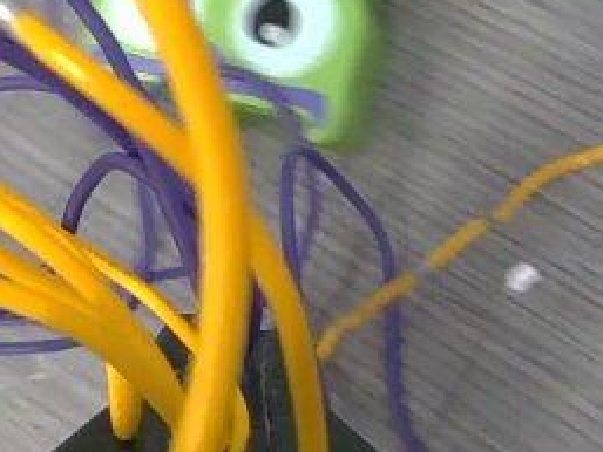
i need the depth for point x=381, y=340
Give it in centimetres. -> ~17.6 cm
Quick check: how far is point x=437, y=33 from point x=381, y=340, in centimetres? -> ~5.3 cm
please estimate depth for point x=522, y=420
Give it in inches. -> ~6.7 in
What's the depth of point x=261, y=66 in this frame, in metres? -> ~0.163 m
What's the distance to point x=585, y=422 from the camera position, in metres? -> ~0.167 m
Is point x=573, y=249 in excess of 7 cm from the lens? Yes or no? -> Yes
